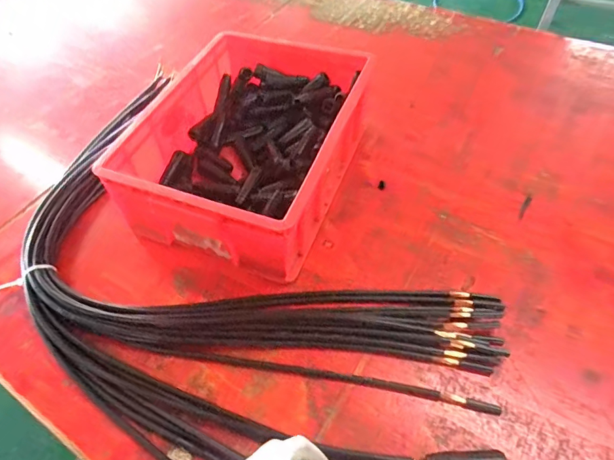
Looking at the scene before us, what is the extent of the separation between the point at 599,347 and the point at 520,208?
0.748 ft

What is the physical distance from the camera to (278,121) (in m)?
0.749

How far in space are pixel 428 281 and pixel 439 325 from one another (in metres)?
0.069

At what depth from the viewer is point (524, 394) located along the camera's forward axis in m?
0.530

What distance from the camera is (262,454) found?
1.333 feet

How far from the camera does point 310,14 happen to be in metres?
1.090

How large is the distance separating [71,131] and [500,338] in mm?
838

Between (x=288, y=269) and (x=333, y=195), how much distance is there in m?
0.163

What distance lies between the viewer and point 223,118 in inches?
30.72

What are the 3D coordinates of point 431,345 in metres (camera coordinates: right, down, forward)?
(0.158, 0.148, 0.559)

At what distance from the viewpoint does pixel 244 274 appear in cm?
62.1

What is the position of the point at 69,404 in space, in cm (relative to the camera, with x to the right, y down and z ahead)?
(-30.4, 22.4, 52.1)

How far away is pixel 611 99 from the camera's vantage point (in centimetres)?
86.1

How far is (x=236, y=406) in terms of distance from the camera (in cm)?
51.7

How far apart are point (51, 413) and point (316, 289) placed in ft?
1.253

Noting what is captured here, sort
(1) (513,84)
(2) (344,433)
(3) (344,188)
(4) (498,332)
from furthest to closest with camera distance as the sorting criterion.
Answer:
(1) (513,84), (3) (344,188), (4) (498,332), (2) (344,433)

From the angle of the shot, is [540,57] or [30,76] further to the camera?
[30,76]

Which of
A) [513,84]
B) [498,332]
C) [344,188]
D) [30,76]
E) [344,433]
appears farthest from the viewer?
[30,76]

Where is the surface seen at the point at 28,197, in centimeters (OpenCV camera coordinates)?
(-49.3, -5.7, 71.3)

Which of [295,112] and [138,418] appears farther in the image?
[295,112]

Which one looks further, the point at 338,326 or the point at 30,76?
the point at 30,76

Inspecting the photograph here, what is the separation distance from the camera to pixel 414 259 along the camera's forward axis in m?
0.640

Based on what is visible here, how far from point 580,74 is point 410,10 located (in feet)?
1.359
